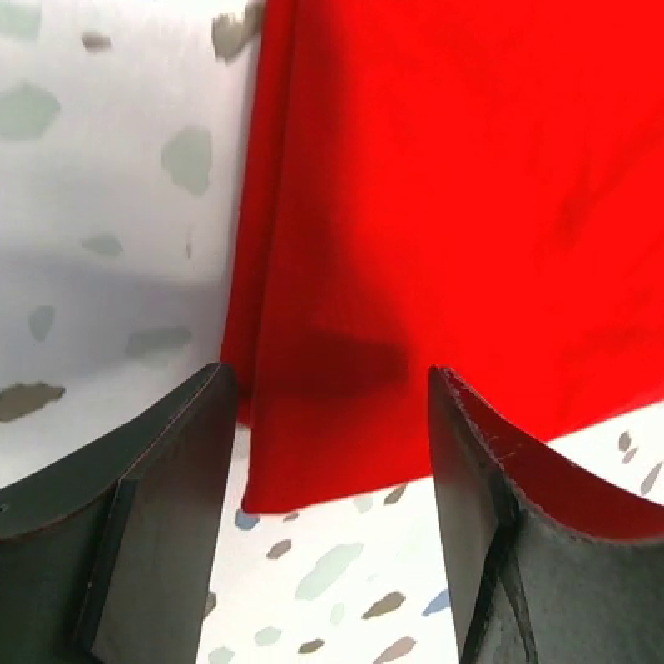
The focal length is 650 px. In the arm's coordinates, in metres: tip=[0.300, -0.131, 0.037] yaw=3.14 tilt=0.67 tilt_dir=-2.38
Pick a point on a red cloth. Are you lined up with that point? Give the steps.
Red cloth: at (571, 105)
Where the gripper would land if lowered vertically: (288, 336)
Error right in the picture ≈ 0.093 m
Error up in the picture ≈ 0.052 m
Picture right, in the arm's axes = (cos(yaw), sin(yaw)) = (cos(3.14), sin(3.14)) = (-1.000, 0.002)
Picture up, in the arm's axes = (-sin(yaw), cos(yaw)) = (-0.002, -1.000)
Move = error right * picture right + error up * picture up = 0.093 * (-1.000, 0.002) + 0.052 * (-0.002, -1.000) = (-0.093, -0.052) m
New position = tip + move = (0.300, -0.131) + (-0.093, -0.052) = (0.207, -0.183) m
Distance to move = sqrt((-0.093)^2 + (-0.052)^2) = 0.107 m
Lined up (within 0.02 m)? 0.107 >= 0.02, so no
